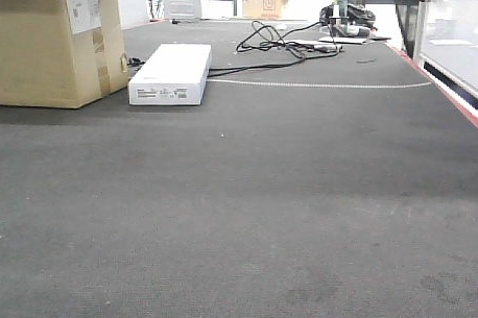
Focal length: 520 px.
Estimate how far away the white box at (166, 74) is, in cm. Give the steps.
Real size ≈ 14.7 cm
Edge pixels: (136, 74), (207, 74)
Size in the image = 207 - 136 = 71 px
Distance = focal length × real size / size in the image = 520 × 14.7 / 71 = 107.7 cm
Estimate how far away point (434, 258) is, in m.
0.502
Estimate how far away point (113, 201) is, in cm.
60.6
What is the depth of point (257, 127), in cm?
92.5
